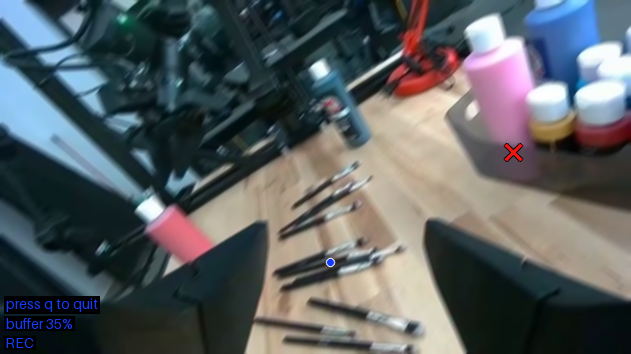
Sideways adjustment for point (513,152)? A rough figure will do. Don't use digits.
Right by eighteen centimetres.
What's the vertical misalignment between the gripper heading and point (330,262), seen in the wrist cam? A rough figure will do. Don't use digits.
Down by eighteen centimetres.
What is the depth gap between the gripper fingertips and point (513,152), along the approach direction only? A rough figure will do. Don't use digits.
Twenty centimetres.
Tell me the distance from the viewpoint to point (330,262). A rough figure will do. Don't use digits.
Thirty-nine centimetres.
